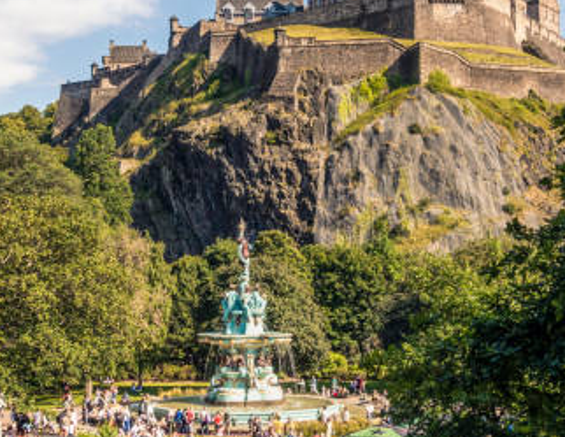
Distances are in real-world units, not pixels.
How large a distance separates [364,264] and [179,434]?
36.6 metres

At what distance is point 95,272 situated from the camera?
118 ft

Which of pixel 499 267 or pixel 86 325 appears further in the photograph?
pixel 86 325

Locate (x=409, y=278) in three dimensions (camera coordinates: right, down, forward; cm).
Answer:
(962, 454, 6568)

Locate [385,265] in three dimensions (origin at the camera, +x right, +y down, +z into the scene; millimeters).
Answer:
(8264, 3841, 69793)

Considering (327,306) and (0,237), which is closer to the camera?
(0,237)

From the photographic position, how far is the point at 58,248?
35.5 meters

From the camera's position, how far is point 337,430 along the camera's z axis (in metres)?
34.6

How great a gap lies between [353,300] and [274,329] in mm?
12101

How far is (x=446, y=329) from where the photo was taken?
21.5 m

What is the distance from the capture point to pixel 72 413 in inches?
1220

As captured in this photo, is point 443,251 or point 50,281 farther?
point 443,251

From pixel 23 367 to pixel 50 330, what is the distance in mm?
1622

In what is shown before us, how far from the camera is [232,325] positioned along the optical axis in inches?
1571

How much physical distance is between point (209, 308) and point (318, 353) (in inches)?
385

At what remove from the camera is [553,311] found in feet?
31.8

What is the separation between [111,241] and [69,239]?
18.5 metres

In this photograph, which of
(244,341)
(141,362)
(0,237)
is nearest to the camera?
(0,237)

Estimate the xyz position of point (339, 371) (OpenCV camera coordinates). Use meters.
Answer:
(3.85, 10.53, 59.02)

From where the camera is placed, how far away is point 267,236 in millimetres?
73040

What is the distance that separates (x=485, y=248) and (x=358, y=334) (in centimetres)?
1207

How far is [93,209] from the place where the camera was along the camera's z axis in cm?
6825

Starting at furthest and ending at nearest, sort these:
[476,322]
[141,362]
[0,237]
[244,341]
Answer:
1. [141,362]
2. [244,341]
3. [0,237]
4. [476,322]
